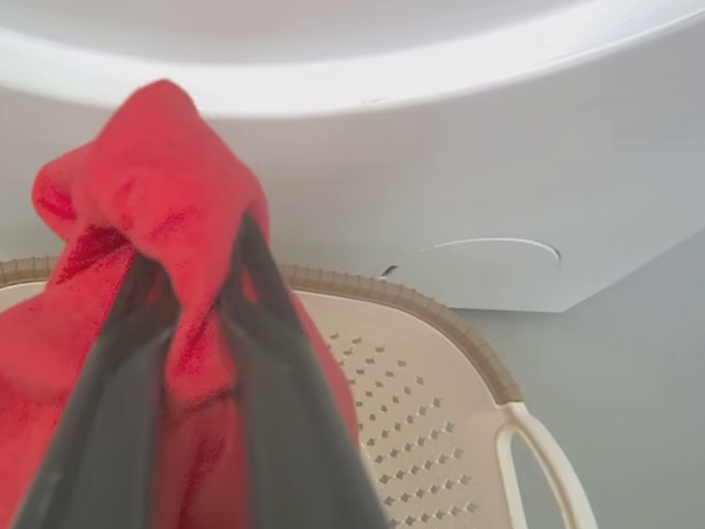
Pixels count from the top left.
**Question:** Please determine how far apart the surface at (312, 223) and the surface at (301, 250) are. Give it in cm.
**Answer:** 3.3 centimetres

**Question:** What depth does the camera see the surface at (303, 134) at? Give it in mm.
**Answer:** 264 millimetres

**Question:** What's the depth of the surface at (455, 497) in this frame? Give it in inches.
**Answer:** 13.5 inches

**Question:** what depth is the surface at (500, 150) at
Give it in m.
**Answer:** 0.294 metres

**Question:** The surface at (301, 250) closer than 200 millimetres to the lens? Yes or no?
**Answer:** No

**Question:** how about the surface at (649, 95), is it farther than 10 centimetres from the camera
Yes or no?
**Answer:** Yes

